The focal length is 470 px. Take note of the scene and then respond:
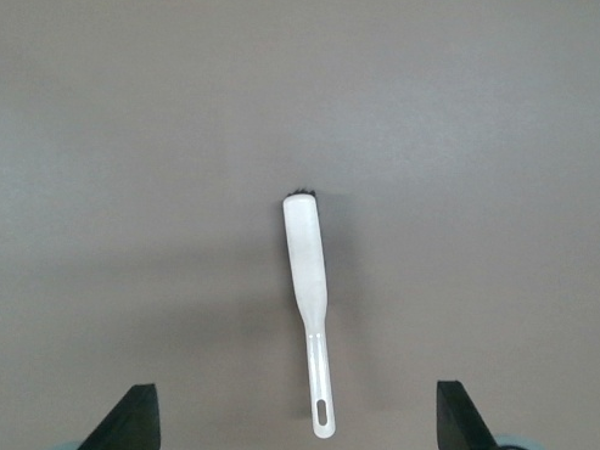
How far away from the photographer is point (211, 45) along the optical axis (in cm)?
58.0

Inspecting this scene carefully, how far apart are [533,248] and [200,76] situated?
1.527ft

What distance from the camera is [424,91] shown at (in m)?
0.563

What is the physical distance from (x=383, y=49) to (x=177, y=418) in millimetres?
539

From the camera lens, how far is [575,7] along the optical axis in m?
0.538

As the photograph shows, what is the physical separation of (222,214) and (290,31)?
24.1cm

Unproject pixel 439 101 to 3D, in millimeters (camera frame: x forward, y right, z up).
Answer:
(562, 171, 151)

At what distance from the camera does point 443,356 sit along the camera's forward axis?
591 millimetres

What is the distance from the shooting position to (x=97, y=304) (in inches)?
24.49

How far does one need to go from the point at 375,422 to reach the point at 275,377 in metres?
0.142

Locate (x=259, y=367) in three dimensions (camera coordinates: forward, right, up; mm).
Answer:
(612, -51, -184)

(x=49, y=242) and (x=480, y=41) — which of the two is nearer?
(x=480, y=41)

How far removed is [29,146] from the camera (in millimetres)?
611

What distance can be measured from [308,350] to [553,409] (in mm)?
329

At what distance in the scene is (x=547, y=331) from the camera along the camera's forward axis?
57.6cm

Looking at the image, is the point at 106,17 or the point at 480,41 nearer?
the point at 480,41

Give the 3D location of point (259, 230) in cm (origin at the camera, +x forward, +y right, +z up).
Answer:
(59.6, -5.0, -0.7)

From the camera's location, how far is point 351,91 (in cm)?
57.1

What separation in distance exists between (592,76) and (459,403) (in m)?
0.567

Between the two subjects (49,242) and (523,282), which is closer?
(523,282)

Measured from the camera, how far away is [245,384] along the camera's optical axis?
0.616 meters
